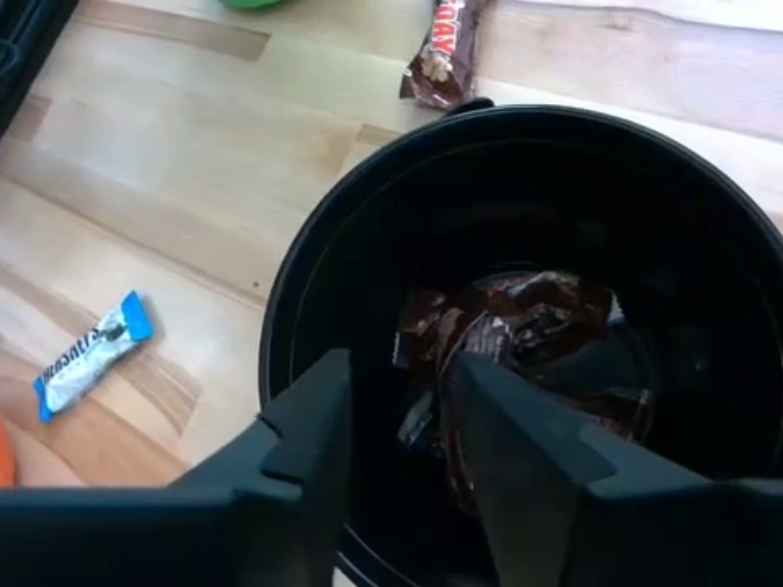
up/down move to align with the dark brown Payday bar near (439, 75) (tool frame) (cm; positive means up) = 6.3
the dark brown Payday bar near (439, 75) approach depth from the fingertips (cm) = 21.0
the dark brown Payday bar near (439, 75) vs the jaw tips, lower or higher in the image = higher
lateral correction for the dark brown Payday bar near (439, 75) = right
